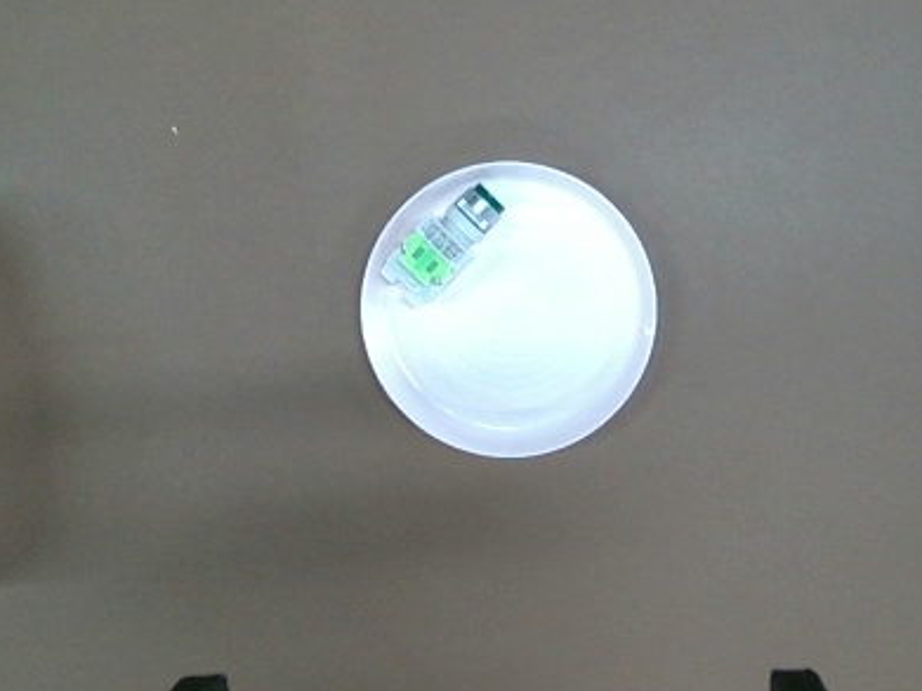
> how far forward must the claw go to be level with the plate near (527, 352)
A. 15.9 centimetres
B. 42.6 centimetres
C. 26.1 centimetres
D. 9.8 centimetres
B. 42.6 centimetres
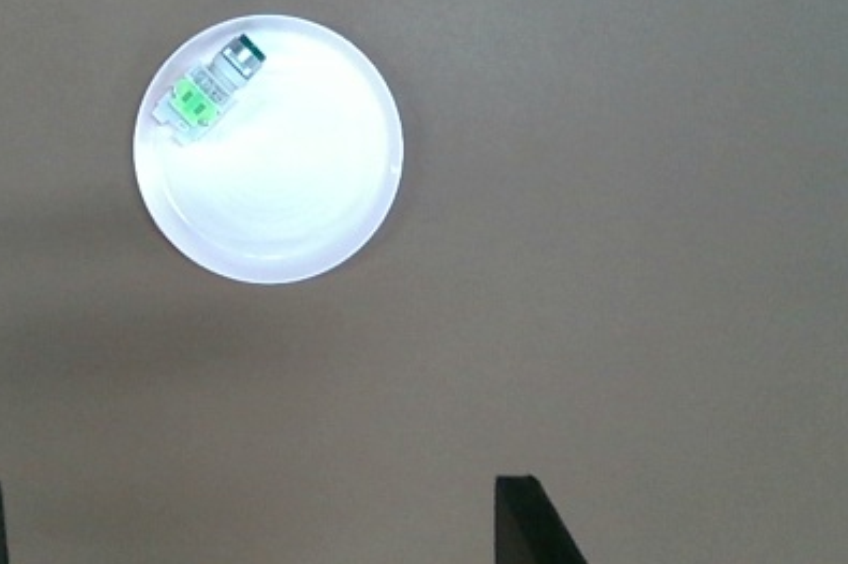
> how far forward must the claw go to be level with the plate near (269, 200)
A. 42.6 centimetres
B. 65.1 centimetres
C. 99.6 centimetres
A. 42.6 centimetres
